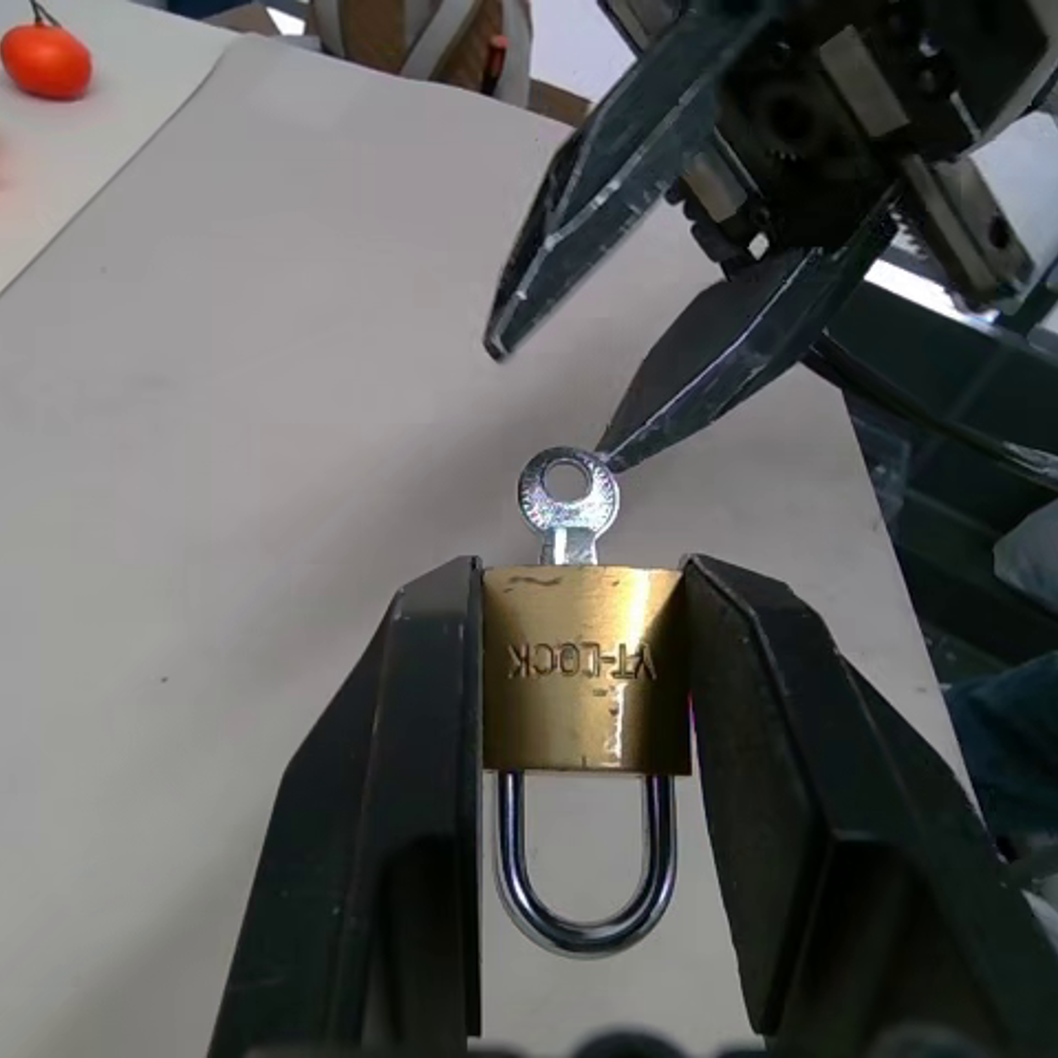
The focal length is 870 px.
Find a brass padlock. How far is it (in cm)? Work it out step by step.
Position in the image: (583, 638)
Edges: (586, 452), (586, 955)
Size in the image = 955 - 452 = 503 px
Physical size ≈ 6.0 cm
Distance from the camera = focal length · physical size / size in the image = 870 · 6.0 / 503 = 10.4 cm
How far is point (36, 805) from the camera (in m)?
0.213
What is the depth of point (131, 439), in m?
0.310
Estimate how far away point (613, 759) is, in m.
0.096
